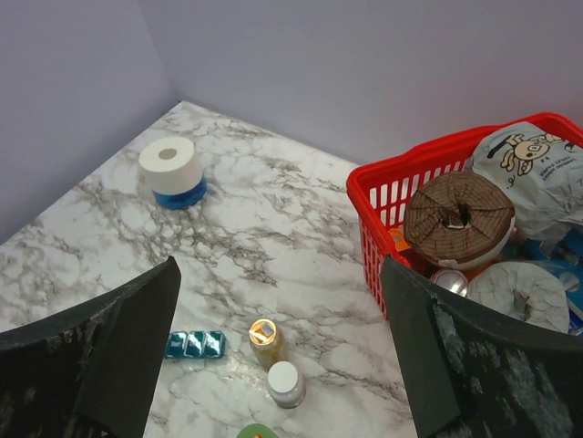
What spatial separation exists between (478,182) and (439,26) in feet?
0.812

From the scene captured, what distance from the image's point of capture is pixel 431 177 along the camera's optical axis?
1.614 feet

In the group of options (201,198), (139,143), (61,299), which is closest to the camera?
(61,299)

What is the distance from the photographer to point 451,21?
0.489 meters

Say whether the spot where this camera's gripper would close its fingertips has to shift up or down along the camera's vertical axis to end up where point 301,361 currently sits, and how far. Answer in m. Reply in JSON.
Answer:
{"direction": "down", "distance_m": 0.197}

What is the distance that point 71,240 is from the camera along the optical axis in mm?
728

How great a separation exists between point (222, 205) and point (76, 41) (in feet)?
1.511

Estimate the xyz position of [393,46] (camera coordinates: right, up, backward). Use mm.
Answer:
(157, 276, -562)

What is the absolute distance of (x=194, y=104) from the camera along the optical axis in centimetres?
97.5

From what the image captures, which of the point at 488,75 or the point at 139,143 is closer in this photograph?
the point at 488,75

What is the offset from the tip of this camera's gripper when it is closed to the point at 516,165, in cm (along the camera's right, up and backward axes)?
(27.3, 8.6, -27.5)

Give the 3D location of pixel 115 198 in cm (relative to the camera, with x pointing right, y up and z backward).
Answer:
(-39.6, 5.0, -78.8)

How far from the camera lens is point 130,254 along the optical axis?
695mm

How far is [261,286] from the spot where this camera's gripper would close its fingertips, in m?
0.495

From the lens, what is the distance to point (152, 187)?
2.351ft

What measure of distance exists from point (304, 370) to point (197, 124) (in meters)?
0.661

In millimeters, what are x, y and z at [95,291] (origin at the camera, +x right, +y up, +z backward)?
(-366, -130, -653)

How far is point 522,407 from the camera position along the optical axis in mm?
61

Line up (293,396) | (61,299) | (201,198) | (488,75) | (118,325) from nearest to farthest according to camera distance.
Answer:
(118,325) → (293,396) → (488,75) → (61,299) → (201,198)

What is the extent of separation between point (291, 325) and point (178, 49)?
0.705 m

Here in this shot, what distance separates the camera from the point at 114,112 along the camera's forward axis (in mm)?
874

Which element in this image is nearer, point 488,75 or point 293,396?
point 293,396

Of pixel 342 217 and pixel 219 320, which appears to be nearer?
pixel 219 320

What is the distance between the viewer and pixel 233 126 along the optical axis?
2.960ft

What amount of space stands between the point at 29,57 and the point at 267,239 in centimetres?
57.8

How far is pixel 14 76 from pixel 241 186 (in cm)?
47.7

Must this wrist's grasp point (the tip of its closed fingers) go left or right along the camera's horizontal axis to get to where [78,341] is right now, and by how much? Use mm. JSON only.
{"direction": "left", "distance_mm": 42}
